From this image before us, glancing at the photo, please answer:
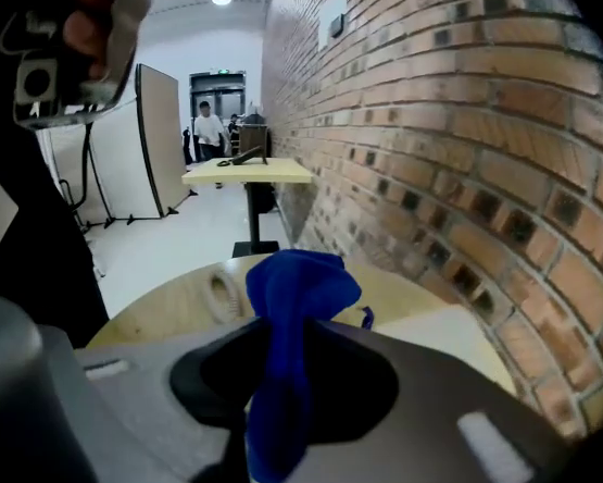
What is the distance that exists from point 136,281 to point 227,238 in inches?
34.55

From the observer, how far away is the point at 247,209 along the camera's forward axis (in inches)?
80.94

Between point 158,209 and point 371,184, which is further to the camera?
point 158,209

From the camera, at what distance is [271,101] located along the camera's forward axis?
2.039 m

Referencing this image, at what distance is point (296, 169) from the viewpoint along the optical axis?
2.810 feet

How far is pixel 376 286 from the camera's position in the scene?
0.826 ft

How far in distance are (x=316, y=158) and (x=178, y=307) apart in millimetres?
852

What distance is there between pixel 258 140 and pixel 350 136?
2256mm

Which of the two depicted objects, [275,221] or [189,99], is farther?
[189,99]

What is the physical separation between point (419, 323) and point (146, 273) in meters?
1.601

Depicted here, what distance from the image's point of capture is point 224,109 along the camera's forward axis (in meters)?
3.813

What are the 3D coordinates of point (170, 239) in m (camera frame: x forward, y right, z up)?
(1.351, -1.313, 0.013)

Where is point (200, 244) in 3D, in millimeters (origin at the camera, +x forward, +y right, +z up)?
(1360, -938, -28)

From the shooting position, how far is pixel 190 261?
1166 millimetres

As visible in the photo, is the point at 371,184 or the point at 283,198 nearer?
the point at 371,184

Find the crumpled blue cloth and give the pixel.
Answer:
[297,286]

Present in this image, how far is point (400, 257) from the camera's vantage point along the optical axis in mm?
377

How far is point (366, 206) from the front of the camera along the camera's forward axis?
19.15 inches
